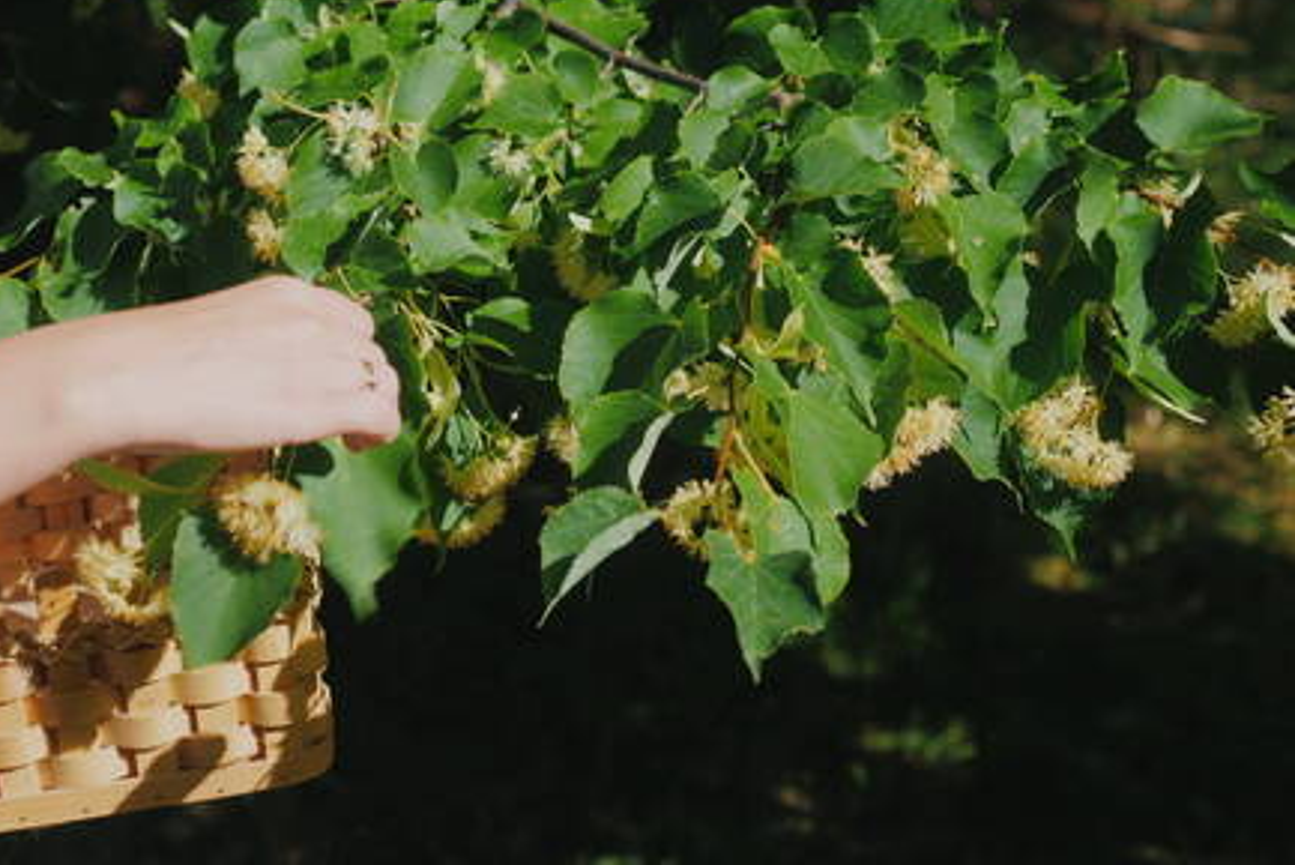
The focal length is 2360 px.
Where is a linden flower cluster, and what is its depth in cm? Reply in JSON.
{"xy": [1072, 438], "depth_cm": 105.8}
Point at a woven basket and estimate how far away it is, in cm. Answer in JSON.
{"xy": [34, 716], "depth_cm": 104.5}
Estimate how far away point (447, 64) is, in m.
1.096
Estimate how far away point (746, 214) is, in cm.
104.0
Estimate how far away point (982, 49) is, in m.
1.137
